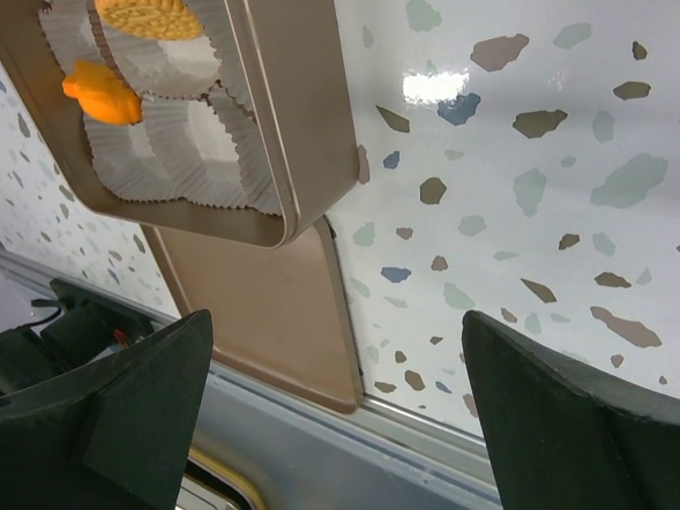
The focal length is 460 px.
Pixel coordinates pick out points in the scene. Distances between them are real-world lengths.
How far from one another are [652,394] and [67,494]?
0.328 feet

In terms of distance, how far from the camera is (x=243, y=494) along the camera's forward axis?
0.603 meters

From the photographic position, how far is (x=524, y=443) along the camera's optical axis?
98 millimetres

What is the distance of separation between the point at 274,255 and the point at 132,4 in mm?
162

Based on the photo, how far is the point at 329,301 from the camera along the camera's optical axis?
0.303m

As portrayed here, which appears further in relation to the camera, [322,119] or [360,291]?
[360,291]

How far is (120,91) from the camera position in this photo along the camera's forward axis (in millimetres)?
250

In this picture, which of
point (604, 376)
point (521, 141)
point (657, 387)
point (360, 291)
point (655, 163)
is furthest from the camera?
point (360, 291)

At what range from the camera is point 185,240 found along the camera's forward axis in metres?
0.362

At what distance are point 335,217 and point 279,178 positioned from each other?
81mm

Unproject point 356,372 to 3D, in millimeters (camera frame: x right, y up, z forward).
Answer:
(12, -85, 327)

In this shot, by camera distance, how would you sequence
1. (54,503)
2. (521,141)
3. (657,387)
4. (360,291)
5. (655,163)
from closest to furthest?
(54,503) → (655,163) → (521,141) → (657,387) → (360,291)

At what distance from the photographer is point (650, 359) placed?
20.4cm

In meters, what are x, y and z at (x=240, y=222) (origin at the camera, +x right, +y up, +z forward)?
(-0.053, 0.018, 0.244)

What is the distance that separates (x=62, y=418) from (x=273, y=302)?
274 millimetres

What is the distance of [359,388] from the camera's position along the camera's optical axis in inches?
13.30

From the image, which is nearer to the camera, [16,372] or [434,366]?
[434,366]

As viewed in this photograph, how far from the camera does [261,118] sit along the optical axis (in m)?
0.172

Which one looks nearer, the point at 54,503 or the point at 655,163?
the point at 54,503

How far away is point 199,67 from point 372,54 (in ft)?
0.346

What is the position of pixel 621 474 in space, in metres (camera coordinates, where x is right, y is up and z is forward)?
(0.041, -0.032, 0.064)

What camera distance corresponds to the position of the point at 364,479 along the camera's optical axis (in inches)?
16.67

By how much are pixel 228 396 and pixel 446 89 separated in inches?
16.14
